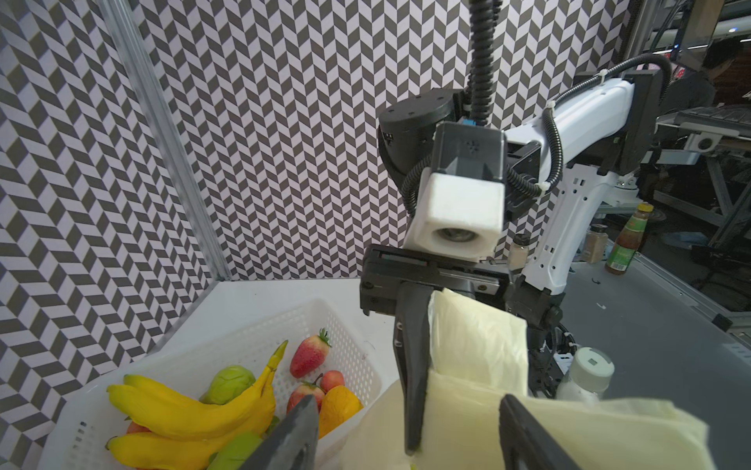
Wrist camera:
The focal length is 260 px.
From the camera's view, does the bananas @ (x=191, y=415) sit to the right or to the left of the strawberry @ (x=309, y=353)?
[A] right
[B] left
B
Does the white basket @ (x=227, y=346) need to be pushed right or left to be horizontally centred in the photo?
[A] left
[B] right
B
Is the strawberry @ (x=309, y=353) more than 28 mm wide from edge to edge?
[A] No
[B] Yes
B
